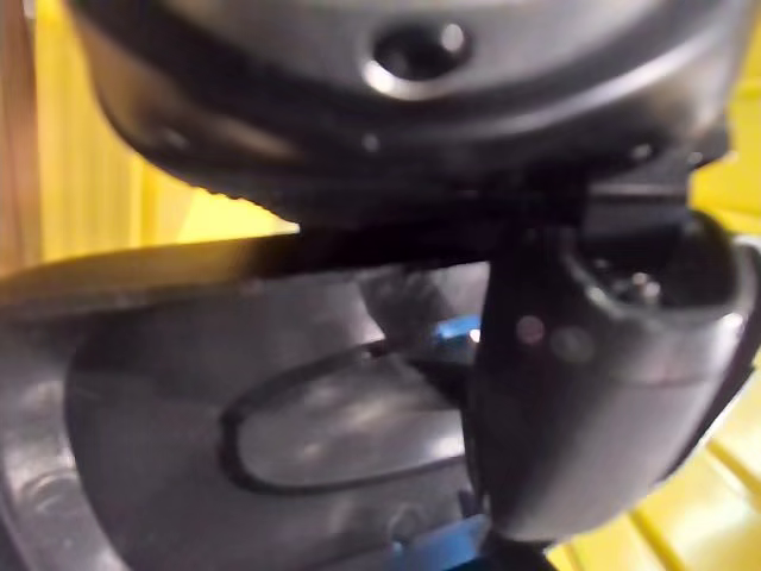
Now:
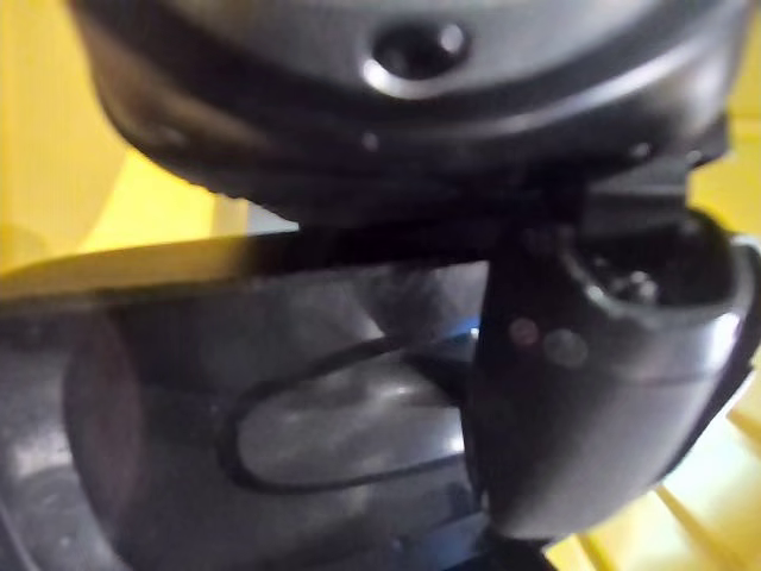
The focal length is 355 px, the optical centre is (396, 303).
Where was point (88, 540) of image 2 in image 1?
moved
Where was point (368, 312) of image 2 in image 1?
moved
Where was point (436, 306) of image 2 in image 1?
moved
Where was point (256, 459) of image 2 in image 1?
moved
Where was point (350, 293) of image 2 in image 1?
moved
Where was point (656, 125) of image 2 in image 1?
on the gripper
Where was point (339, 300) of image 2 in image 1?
moved
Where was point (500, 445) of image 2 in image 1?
on the gripper
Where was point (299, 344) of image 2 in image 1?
moved
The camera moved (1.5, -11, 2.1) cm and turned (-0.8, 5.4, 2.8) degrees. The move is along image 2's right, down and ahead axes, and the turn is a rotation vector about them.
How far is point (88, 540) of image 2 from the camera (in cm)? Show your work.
Same point in image 1: it moved, so can't triangulate
Depth ≈ 8.2 cm
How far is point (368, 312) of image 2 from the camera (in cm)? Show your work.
Same point in image 1: it moved, so can't triangulate
Depth ≈ 8.8 cm
